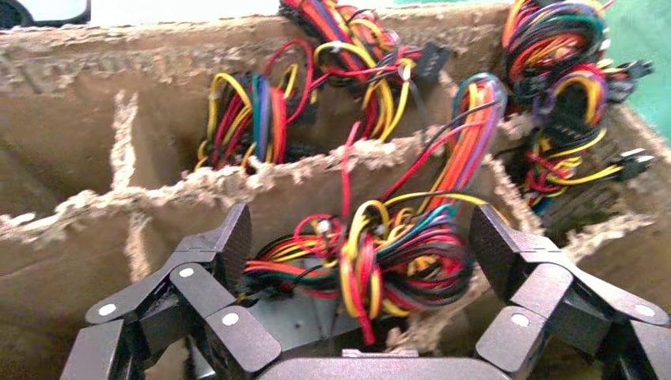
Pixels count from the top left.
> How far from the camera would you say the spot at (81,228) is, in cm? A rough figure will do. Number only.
15
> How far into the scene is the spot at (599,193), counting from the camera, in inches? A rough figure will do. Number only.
8
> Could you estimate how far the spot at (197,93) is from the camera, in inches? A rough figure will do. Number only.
9
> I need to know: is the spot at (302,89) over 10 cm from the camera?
Yes.
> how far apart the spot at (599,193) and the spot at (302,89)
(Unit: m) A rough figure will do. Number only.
0.20
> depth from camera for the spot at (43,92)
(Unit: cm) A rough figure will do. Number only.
20
